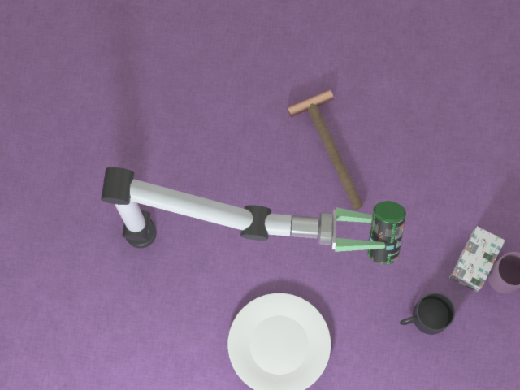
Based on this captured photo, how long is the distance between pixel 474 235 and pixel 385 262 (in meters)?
0.348

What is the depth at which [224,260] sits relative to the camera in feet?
9.037

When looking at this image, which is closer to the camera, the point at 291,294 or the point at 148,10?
the point at 291,294

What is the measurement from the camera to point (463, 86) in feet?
9.324

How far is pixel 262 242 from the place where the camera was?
2763 millimetres

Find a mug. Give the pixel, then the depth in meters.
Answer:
[432, 314], 2.720 meters

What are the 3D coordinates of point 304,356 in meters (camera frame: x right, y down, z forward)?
(0.100, 0.365, 2.701)

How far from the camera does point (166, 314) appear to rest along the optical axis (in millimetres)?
2728

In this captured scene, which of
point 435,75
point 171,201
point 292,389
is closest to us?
point 171,201

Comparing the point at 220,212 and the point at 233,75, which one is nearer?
the point at 220,212

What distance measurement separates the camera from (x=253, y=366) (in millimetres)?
2694

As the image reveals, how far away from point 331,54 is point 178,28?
37.5cm

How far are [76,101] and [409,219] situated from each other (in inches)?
32.84

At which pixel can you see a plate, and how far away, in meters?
[279,343], 2.708 meters

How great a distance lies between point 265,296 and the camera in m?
2.713

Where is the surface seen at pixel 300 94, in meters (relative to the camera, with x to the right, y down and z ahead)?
(0.096, -0.238, 2.840)

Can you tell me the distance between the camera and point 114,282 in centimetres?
274.5

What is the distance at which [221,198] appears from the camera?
2786 millimetres

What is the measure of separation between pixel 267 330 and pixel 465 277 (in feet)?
1.514
